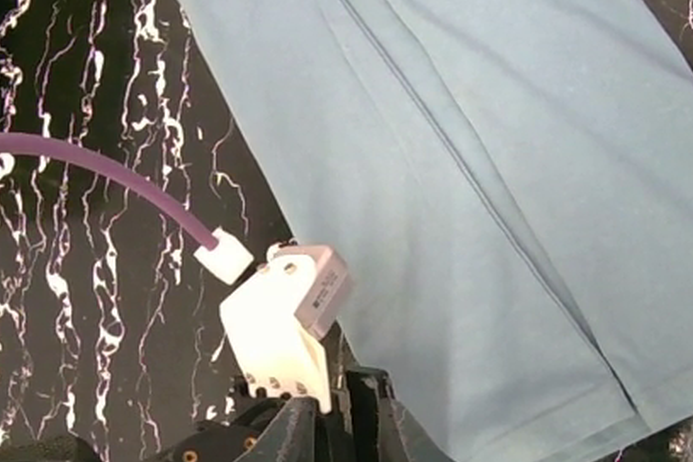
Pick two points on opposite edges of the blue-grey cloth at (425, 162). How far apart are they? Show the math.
Actual size ≈ 25.5 cm
Opposite edges: (294, 229), (668, 39)
Apparent size = √((668 - 294)² + (229 - 39)²) = 419 px
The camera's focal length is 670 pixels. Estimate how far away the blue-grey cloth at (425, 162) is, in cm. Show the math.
Depth = focal length · actual size / apparent size = 670 · 25.5 / 419 = 40.8 cm
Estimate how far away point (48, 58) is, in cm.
58.6
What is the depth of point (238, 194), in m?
0.49
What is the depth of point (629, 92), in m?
0.38
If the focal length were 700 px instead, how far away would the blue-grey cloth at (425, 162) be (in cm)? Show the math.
Depth = focal length · actual size / apparent size = 700 · 25.5 / 419 = 42.6 cm
